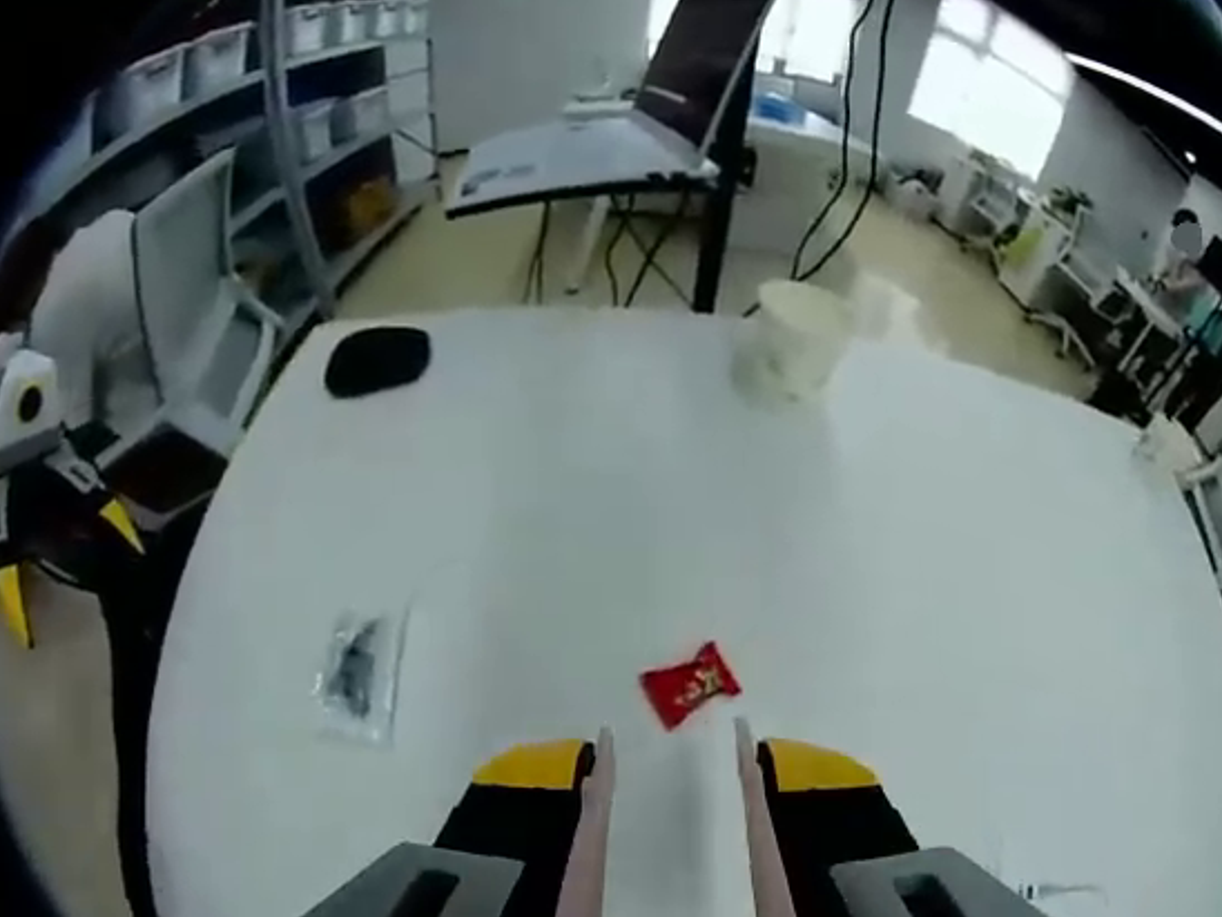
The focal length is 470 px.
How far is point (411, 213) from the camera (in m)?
2.170
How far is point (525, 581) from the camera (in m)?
0.250
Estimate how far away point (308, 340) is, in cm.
34.9
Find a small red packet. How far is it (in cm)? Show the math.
Location: (676, 690)
Edges: (651, 704), (725, 667)
Apparent size = √((725 - 651)² + (704 - 667)²) = 83 px
Real size ≈ 4.1 cm
Distance from the camera = focal length × real size / apparent size = 470 × 4.1 / 83 = 23.2 cm
